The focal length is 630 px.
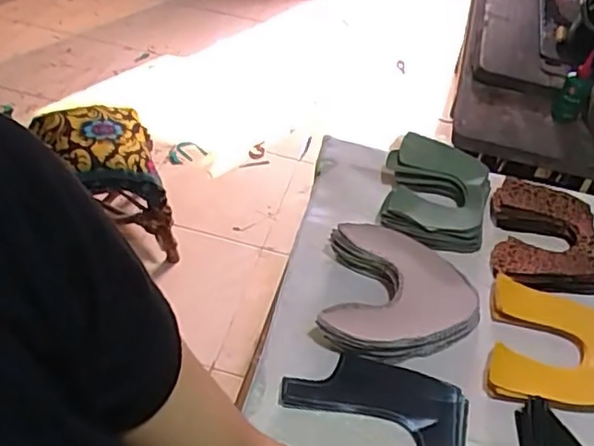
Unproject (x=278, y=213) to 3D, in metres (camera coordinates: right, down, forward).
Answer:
(-0.058, -0.030, 1.944)

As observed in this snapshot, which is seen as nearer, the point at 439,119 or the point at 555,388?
the point at 555,388

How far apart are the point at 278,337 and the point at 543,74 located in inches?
29.19

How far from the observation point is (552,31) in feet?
3.99

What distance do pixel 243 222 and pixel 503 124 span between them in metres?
1.00

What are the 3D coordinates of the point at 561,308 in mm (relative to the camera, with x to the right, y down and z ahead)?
(316, 102, 756)

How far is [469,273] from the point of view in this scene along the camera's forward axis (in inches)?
31.59

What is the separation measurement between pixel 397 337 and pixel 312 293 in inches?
5.74

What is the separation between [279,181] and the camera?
6.623 ft

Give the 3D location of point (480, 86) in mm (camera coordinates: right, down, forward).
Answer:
(324, -243, 1118)

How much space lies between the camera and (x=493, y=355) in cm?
68.3

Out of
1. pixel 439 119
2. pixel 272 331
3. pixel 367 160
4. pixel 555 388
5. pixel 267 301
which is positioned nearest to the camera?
pixel 555 388

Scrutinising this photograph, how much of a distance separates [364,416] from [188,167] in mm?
1521

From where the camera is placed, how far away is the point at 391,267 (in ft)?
2.43

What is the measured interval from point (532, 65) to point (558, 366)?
26.16 inches

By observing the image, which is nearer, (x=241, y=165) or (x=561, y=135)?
(x=561, y=135)

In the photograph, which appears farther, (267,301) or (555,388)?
(267,301)

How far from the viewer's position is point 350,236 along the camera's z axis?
759 mm

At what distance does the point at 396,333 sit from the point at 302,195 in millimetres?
1336

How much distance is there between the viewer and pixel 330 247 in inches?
31.61

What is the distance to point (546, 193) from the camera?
86.8 cm

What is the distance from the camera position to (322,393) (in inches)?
25.91

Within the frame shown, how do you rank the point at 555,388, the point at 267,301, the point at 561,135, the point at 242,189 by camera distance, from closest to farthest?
1. the point at 555,388
2. the point at 561,135
3. the point at 267,301
4. the point at 242,189
